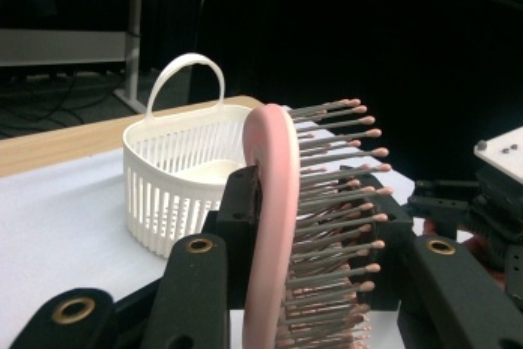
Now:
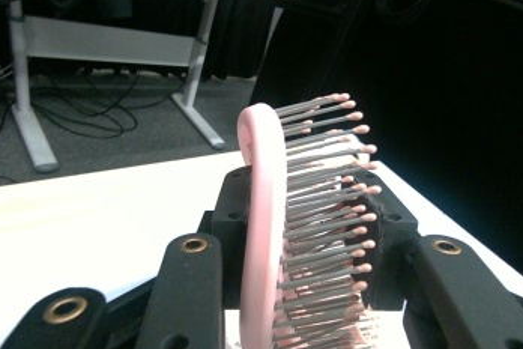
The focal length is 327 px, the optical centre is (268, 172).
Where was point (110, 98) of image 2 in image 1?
[51, 102]
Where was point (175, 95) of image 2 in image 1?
[116, 91]
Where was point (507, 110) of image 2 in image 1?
[407, 58]
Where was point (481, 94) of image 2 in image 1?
[386, 47]
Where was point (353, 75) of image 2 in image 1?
[280, 47]
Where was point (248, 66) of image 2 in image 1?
hidden
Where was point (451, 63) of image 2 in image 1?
[359, 24]
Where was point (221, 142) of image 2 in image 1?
hidden
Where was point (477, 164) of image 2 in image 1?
[393, 109]
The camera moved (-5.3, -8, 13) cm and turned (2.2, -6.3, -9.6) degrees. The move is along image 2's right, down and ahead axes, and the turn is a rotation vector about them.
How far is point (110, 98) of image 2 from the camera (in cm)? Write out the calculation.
In image 1: (51, 102)
Lens distortion: small
With the camera's turn undone = (51, 102) rotated by (-2.2, 6.3, 9.6) degrees = (113, 89)
Disparity in y = 89 - 98 = -9 px, too small to triangulate
Estimated depth ≈ 157.8 cm
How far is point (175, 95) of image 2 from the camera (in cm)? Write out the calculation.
In image 1: (116, 91)
Lens distortion: small
With the camera's turn undone = (116, 91) rotated by (-2.2, 6.3, 9.6) degrees = (172, 87)
Disparity in y = 87 - 95 = -8 px, too small to triangulate
Estimated depth ≈ 177.3 cm
